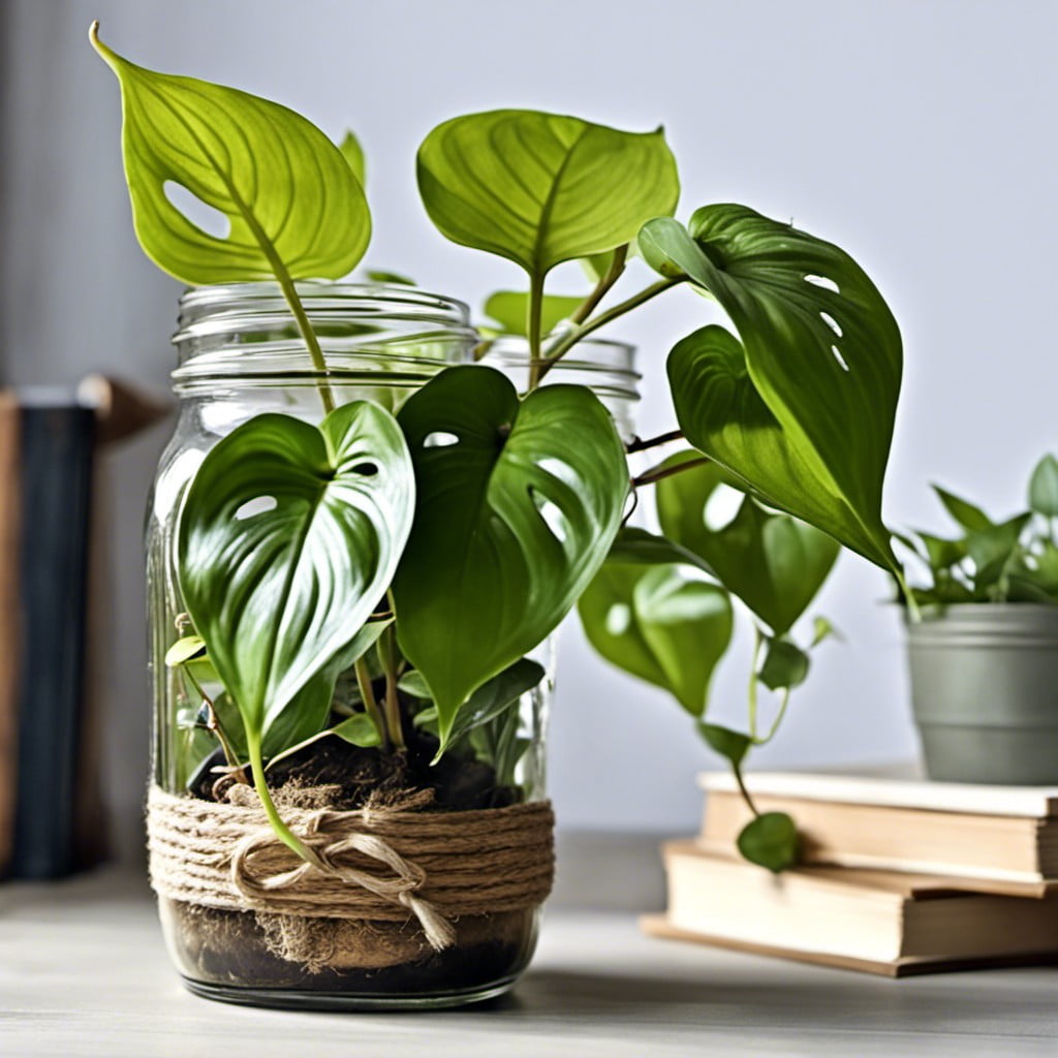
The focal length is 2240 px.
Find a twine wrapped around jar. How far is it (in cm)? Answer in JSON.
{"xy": [353, 860], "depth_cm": 54.4}
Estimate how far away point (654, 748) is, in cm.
85.9
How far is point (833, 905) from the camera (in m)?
0.648
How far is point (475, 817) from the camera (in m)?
0.557
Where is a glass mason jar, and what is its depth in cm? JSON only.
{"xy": [343, 775], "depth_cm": 55.4}
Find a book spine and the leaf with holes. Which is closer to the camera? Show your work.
Book spine: pixel (51, 633), depth ≈ 78.8 cm
Leaf with holes: pixel (498, 522), depth ≈ 50.7 cm
Depths: 50.7 < 78.8
Closer: leaf with holes
